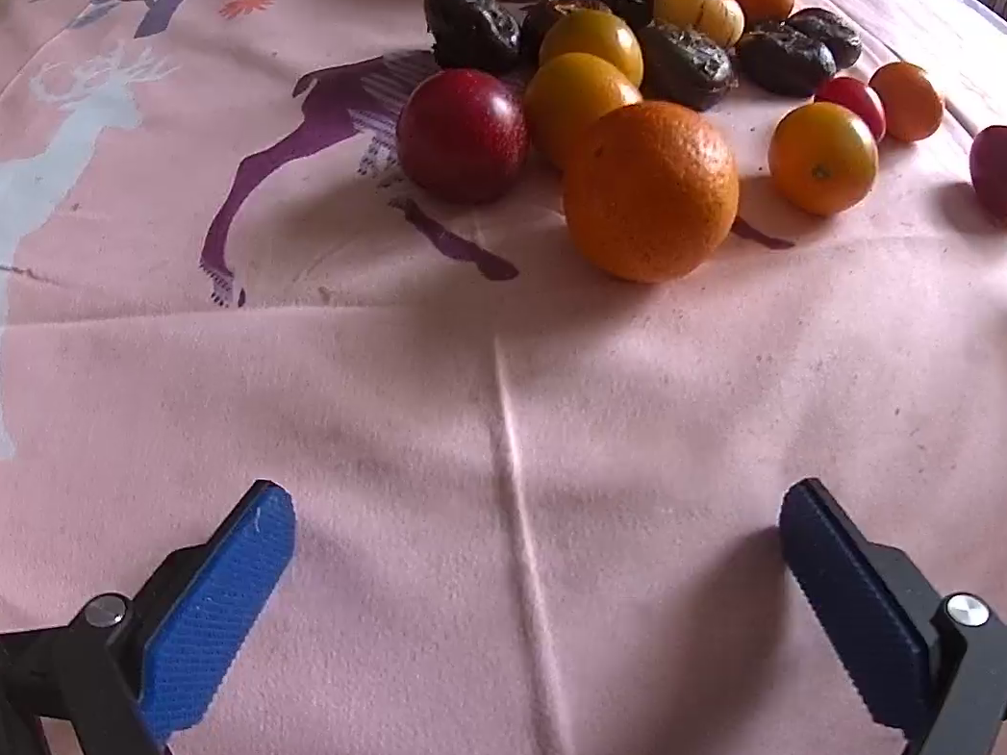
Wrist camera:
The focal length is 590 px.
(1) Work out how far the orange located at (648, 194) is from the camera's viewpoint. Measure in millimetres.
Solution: 128
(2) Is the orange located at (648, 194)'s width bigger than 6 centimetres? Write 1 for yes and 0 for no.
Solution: 0
